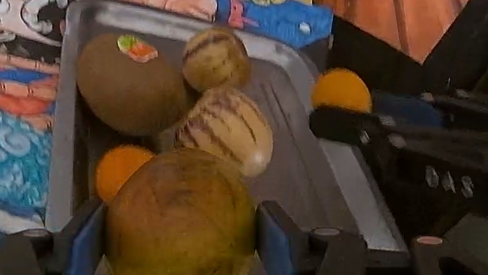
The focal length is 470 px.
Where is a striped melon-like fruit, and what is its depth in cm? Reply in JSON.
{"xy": [224, 126], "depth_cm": 23.1}
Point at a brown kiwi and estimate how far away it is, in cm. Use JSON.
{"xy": [129, 82], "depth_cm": 23.8}
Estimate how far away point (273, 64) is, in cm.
38.5
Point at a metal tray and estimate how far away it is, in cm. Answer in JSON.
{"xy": [302, 180], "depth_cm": 28.7}
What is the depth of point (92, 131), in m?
0.249
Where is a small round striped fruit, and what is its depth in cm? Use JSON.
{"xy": [216, 59], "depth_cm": 29.6}
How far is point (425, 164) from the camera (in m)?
0.159
